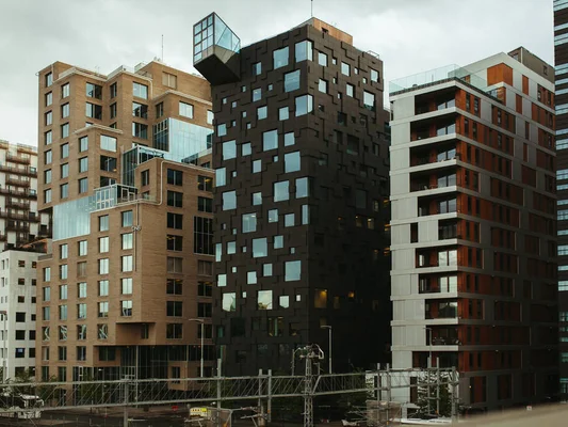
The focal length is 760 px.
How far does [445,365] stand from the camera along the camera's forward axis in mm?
77398

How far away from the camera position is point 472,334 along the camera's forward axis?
257ft

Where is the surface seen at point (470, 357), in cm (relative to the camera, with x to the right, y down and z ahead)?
(1898, 1459, 7769)

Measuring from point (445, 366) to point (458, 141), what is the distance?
23208 millimetres

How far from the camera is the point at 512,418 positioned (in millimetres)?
2930

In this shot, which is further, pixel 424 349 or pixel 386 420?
pixel 424 349

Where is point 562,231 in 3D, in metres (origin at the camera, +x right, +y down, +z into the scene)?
(27.72, 1.75, 76.01)

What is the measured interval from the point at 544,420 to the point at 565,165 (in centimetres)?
7822

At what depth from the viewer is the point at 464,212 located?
79571 mm

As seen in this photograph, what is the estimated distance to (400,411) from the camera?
6956cm

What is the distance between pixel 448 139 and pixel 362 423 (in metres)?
30.3

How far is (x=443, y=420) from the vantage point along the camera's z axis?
5412cm

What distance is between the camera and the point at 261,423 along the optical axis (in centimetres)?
5389

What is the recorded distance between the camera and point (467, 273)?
258ft

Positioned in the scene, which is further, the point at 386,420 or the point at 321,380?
the point at 321,380

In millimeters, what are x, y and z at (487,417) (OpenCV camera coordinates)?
(775, 777, 2907)

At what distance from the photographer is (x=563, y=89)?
7720 cm

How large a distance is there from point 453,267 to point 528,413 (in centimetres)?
7674

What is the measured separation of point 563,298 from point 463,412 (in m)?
15.1

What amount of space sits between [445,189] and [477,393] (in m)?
21.1

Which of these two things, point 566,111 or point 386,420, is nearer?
point 386,420
